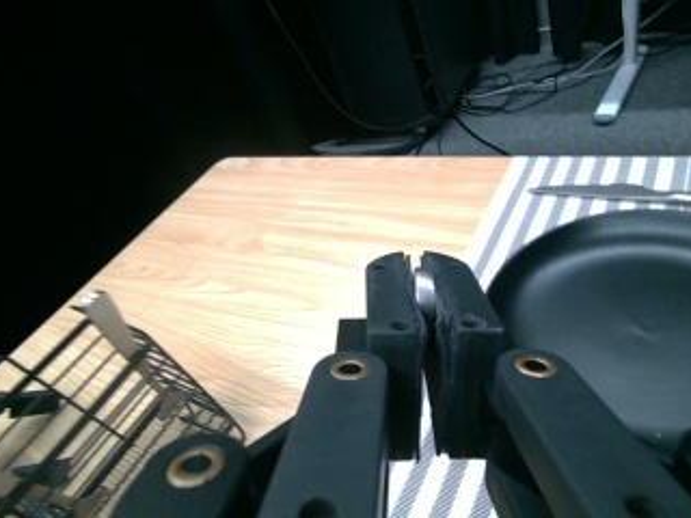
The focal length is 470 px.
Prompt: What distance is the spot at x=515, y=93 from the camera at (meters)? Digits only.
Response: 1.9

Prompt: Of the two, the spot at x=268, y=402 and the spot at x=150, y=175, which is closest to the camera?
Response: spot at x=268, y=402

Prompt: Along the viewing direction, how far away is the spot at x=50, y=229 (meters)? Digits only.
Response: 1.4

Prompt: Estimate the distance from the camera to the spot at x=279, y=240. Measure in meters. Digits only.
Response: 0.6

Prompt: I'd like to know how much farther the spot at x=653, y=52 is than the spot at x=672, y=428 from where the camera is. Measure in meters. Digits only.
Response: 1.5

